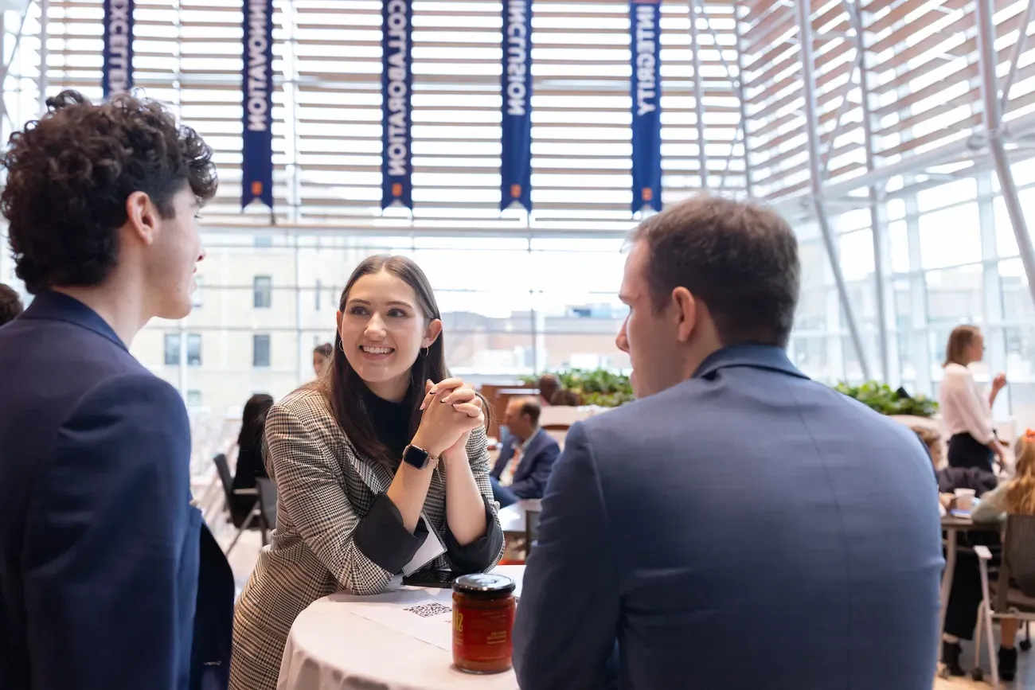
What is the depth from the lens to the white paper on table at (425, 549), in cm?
207.2
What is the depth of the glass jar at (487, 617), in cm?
161.6
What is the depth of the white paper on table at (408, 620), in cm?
192.7
